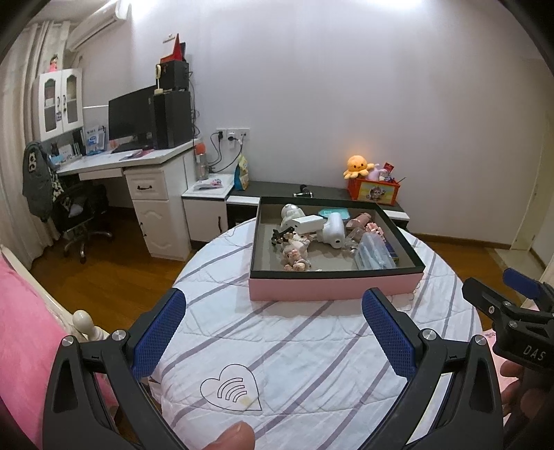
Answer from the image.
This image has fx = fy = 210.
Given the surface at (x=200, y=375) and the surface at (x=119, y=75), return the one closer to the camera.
the surface at (x=200, y=375)
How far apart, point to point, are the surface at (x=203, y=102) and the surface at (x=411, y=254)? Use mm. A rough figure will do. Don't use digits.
one thousand five hundred thirty millimetres
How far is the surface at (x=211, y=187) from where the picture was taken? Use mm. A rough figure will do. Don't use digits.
one thousand three hundred twenty-nine millimetres
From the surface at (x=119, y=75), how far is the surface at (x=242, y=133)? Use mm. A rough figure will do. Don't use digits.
one thousand three hundred thirty-three millimetres
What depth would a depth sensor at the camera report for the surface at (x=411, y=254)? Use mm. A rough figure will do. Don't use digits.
three hundred eighteen millimetres
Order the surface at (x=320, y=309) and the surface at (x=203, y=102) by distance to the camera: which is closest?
the surface at (x=320, y=309)
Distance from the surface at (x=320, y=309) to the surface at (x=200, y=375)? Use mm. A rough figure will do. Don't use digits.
one hundred eighty-seven millimetres
